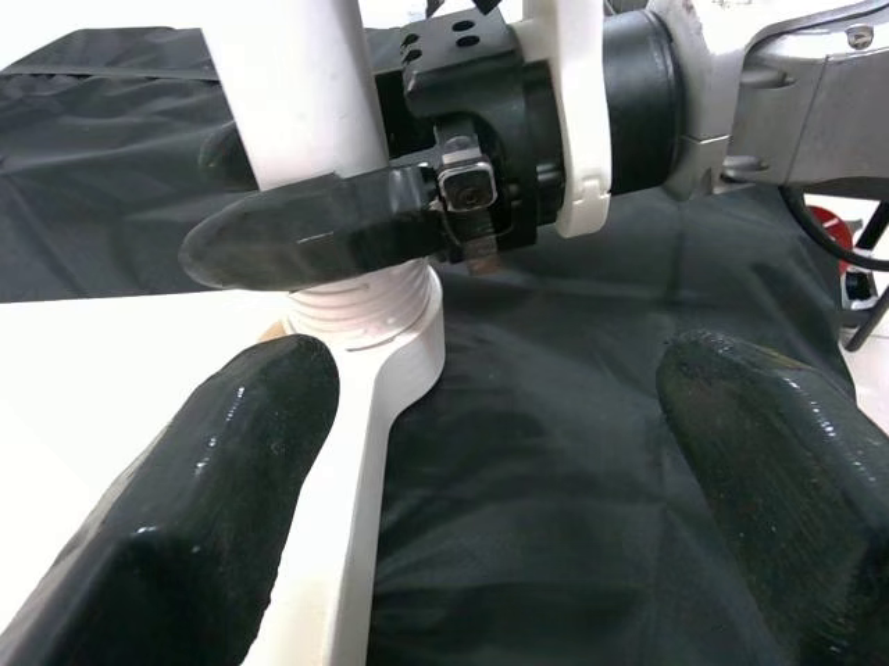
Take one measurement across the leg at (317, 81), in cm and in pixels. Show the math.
Actual span ≈ 3.6 cm
Endpoints: (228, 99), (368, 71)
Apparent span = √((368 - 228)² + (99 - 71)²) = 143 px
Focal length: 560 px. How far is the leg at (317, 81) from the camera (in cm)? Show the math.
Distance = focal length · actual span / apparent span = 560 · 3.6 / 143 = 14.1 cm
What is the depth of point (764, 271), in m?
0.272
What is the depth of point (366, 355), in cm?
20.7
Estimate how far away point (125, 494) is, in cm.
5.7
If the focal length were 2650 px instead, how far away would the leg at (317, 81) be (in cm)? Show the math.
Distance = focal length · actual span / apparent span = 2650 · 3.6 / 143 = 66.7 cm
